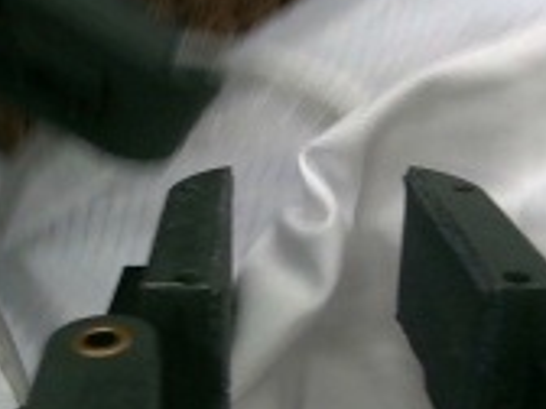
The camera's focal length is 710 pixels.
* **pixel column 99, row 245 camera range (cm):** 21.0
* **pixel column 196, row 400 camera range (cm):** 7.6
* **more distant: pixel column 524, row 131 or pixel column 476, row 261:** pixel column 524, row 131
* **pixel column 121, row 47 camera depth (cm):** 11.1
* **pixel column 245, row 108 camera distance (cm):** 25.8
